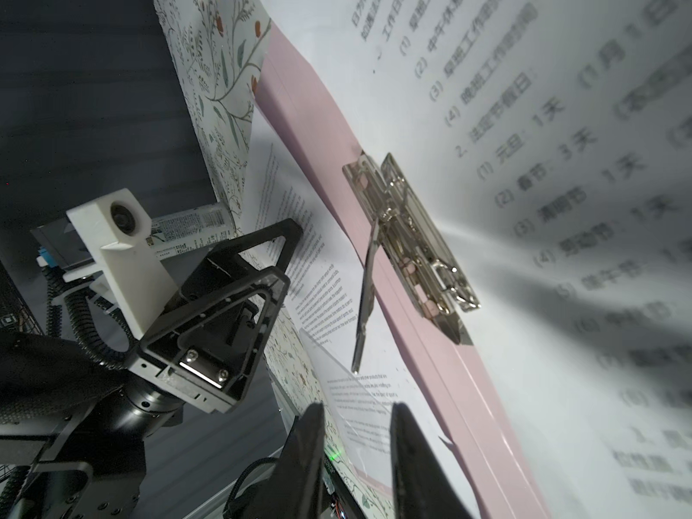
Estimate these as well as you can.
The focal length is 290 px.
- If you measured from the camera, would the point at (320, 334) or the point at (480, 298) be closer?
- The point at (480, 298)
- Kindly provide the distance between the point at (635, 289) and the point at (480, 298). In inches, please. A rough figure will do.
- Around 2 in
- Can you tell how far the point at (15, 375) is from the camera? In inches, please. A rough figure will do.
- Around 7 in
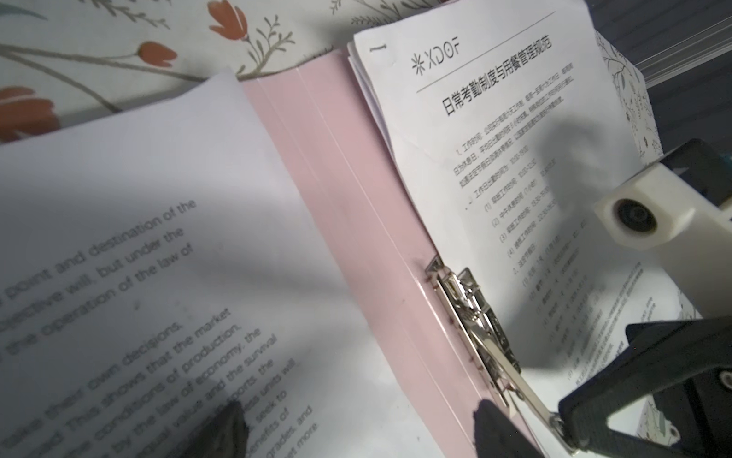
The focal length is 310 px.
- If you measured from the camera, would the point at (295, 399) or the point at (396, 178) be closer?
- The point at (295, 399)
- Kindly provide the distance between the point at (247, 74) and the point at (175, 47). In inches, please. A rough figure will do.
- Around 1 in
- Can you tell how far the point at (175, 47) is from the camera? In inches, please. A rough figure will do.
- Around 4 in
